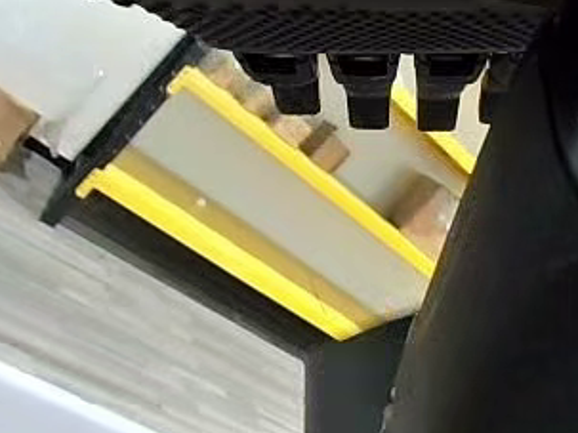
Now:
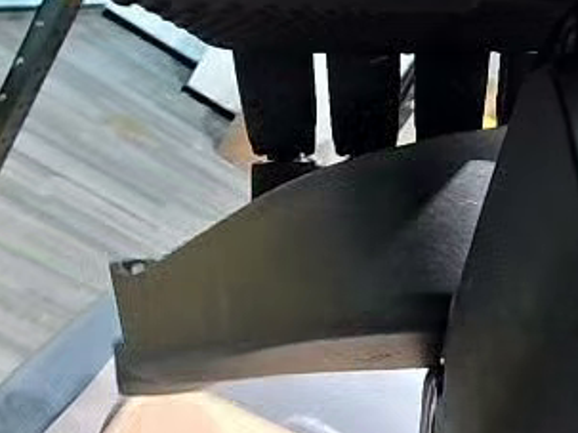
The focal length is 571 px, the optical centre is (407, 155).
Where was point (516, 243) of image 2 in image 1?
on the gripper
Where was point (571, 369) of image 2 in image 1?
on the gripper
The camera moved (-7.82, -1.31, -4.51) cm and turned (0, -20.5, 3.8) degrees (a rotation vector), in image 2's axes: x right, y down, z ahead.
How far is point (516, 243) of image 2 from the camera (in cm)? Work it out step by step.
Match in image 1: it moves with the camera, so can't triangulate
Depth by eye ≈ 7.6 cm
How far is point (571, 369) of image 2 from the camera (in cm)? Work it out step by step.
Match in image 1: it moves with the camera, so can't triangulate
Depth by eye ≈ 7.6 cm
